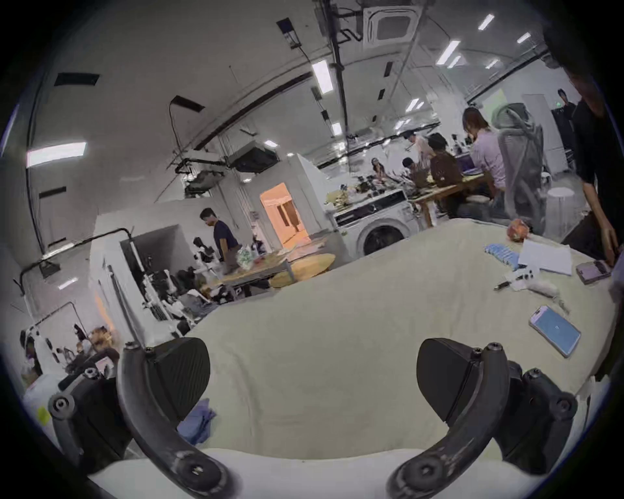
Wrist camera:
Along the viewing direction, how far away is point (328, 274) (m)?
approximately 1.125 meters
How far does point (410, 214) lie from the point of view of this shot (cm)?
approximately 125.7 centimeters
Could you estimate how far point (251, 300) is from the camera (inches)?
approximately 49.2 inches
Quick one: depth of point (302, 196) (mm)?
approximately 6209 millimeters
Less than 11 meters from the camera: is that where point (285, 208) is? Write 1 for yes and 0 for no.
1
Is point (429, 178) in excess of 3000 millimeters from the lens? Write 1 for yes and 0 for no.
0
